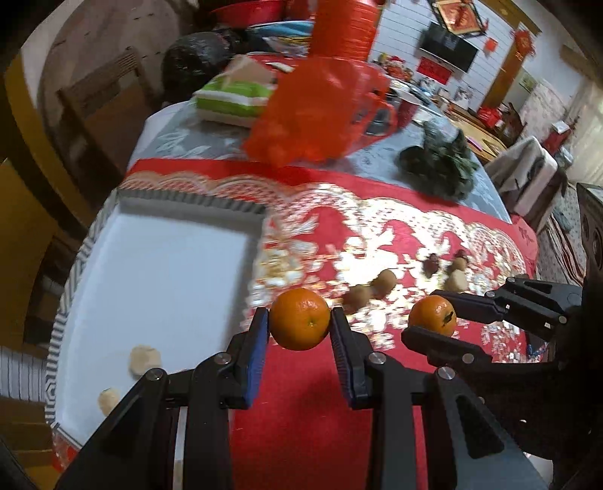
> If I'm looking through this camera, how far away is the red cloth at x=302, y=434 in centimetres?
Depth: 17.0 centimeters.
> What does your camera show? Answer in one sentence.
A gripper holds a small orange fruit between its jaws above a table with a red patterned cloth, next to a white tray and some other small items.
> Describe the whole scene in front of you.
Your gripper is holding an orange fruit over a table covered with a red cloth that has a pale, ornate pattern. A white tray with a striped rim sits on the left with a couple of pale roundish objects in it, while another orange fruit and several small brown items are on the right, near a second black robotic arm or gripper. Further back are an orange-red plastic bag, a dark leafy bunch and a cluttered room with a white tiled wall.
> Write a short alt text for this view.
A black gripper holding an orange fruit over a red patterned tablecloth beside a white tray.
